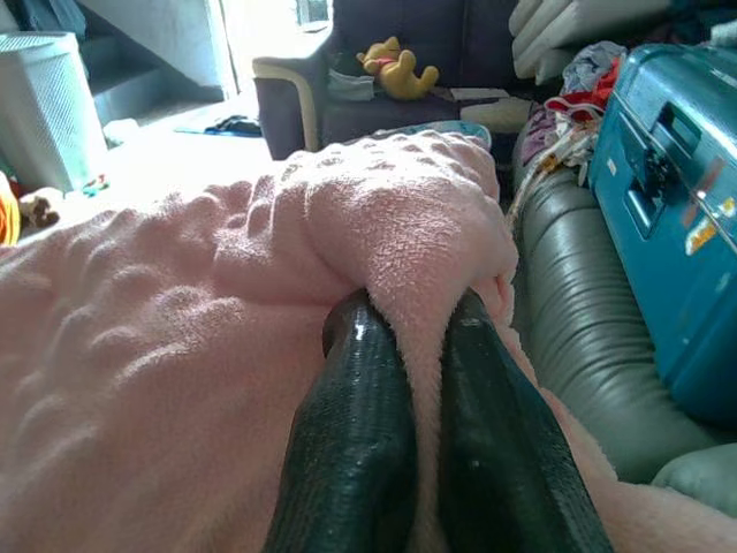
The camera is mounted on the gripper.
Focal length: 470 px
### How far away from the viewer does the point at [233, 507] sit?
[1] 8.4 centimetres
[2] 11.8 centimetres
1

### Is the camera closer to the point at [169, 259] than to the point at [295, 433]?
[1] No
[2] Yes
1

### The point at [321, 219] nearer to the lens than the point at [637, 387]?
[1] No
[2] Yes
2

